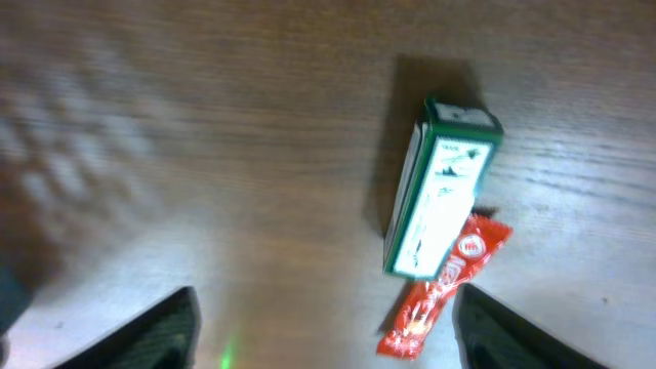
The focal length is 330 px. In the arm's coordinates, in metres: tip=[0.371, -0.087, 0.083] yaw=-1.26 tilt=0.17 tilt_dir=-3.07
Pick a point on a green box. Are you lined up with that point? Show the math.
Green box: pixel (456, 138)
Spot straight below the gripper: (334, 147)
Error right in the image: about 0.050 m
Error up in the image: about 0.021 m
Image right, in the arm's axes = (cos(yaw), sin(yaw)) = (cos(-1.26), sin(-1.26)) = (0.306, -0.952)
Image up, in the arm's axes = (-sin(yaw), cos(yaw)) = (0.952, 0.306)
Move = error right * image right + error up * image up = 0.050 * (0.306, -0.952) + 0.021 * (0.952, 0.306) = (0.035, -0.041) m
Goal = tip + move = (0.371, -0.087) + (0.035, -0.041) = (0.406, -0.128) m
Distance to move = sqrt(0.035^2 + (-0.041)^2) = 0.054 m
Lined up (within 0.02 m)? 0.054 >= 0.02, so no
